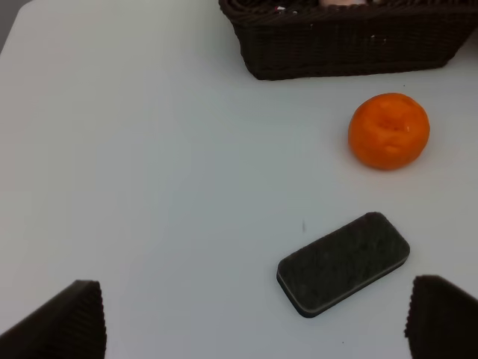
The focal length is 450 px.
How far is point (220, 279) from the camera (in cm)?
38.7
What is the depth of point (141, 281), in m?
0.386
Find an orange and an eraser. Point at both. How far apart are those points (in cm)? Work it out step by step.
Orange: pixel (388, 131), depth ≈ 42.0 cm
Eraser: pixel (343, 263), depth ≈ 37.8 cm
Difference across the image ≈ 12.6 cm
Depth difference = 42.0 - 37.8 = 4.2 cm
Distance = sqrt(difference across the image^2 + depth difference^2) = sqrt(12.6^2 + 4.2^2) = 13.3 cm
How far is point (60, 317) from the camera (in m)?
0.097
